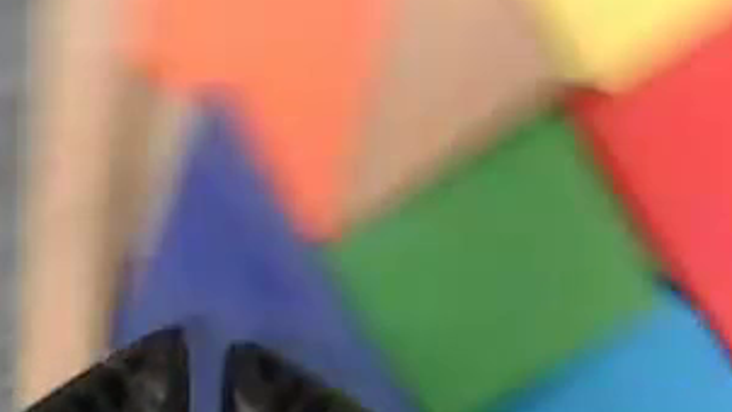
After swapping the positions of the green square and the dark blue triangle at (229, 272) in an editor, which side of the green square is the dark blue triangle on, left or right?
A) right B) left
A)

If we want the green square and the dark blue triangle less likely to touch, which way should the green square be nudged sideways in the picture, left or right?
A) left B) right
B)

